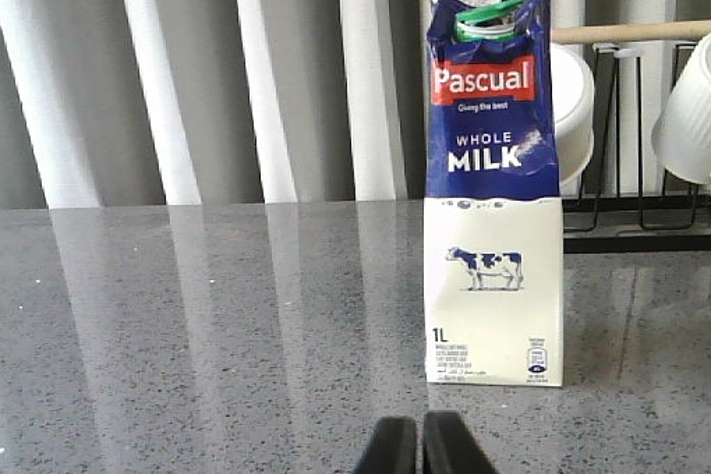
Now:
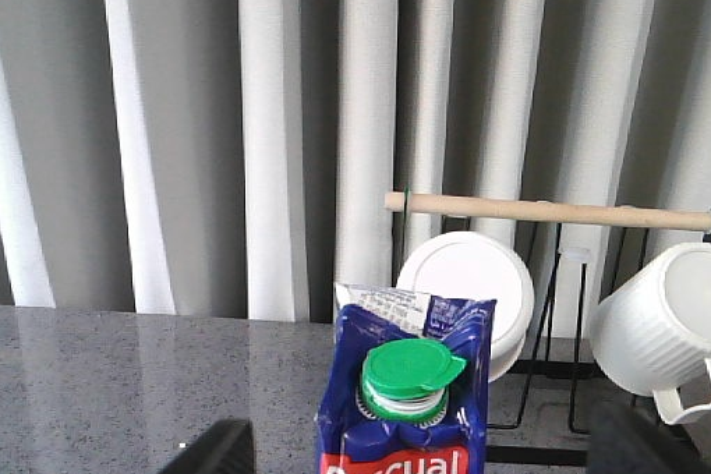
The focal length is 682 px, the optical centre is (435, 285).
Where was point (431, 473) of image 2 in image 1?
[509, 84]
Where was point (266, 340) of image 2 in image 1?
[374, 209]
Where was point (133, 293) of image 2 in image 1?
[260, 194]
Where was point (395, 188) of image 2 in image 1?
hidden
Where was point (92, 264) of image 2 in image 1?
[228, 166]
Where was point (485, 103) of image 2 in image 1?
out of view
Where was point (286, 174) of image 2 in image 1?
[379, 61]
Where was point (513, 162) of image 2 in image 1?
[573, 23]
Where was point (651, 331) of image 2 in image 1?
[699, 101]
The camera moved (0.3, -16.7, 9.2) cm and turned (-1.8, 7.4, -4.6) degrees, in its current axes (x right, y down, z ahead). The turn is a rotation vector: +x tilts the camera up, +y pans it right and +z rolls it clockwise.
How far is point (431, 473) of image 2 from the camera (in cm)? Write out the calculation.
Match in image 1: (509, 84)
Lens distortion: small
With the camera's turn undone = (509, 84) rotated by (1.8, -7.4, 4.6) degrees = (438, 65)
Shift in y = 65 - 473 = -408 px
Pixels from centre = 65 - 285 = -220 px
Depth = (focal length × move down - pixels from centre × move ahead) / shift = (682 × (-16.7) - (-220) × 9.2) / (-408) = (-11389.4 - (-2024)) / (-408) = -9365.4 / (-408) = 23.0 cm
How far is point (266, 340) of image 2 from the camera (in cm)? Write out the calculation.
Match in image 1: (374, 209)
Lens distortion: small
With the camera's turn undone = (374, 209) rotated by (1.8, -7.4, 4.6) degrees = (291, 177)
Shift in y = 177 - 340 = -163 px
Pixels from centre = 177 - 285 = -108 px
Depth = (focal length × move down - pixels from centre × move ahead) / shift = (682 × (-16.7) - (-108) × 9.2) / (-163) = (-11389.4 - (-993.6)) / (-163) = -10395.8 / (-163) = 63.8 cm
